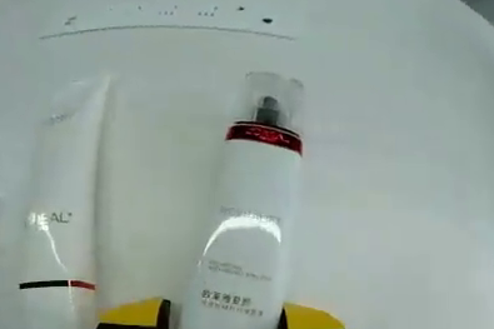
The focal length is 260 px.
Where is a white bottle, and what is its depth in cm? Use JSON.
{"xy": [234, 300], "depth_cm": 9.1}
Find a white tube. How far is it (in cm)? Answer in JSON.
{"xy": [59, 283], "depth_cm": 9.7}
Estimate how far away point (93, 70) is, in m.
0.193
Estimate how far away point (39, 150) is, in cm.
15.8
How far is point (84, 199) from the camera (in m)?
0.124
